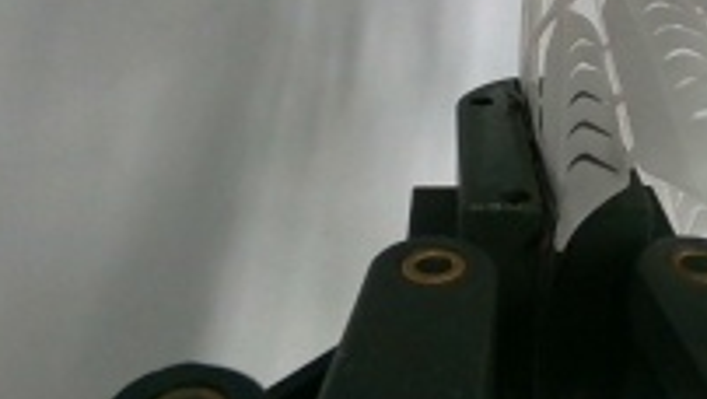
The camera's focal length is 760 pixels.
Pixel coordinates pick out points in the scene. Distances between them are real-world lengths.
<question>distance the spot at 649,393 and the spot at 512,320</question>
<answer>1.6 centimetres</answer>
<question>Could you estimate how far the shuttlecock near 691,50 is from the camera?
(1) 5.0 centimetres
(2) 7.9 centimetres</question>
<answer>(2) 7.9 centimetres</answer>
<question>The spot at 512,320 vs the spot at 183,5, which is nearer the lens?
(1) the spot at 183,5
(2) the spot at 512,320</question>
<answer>(2) the spot at 512,320</answer>
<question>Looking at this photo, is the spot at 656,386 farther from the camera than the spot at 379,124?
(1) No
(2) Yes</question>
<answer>(1) No</answer>
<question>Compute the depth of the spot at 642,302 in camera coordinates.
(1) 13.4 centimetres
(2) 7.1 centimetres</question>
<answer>(2) 7.1 centimetres</answer>
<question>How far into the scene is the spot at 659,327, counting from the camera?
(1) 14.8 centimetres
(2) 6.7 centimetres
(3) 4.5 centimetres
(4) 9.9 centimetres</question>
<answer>(2) 6.7 centimetres</answer>
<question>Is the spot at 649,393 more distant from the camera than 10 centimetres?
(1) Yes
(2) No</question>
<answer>(2) No</answer>
